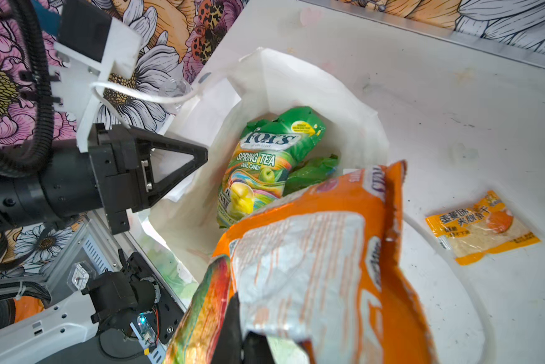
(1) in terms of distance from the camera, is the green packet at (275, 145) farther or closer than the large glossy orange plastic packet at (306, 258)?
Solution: farther
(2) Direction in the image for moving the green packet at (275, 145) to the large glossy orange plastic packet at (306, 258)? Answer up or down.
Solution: down
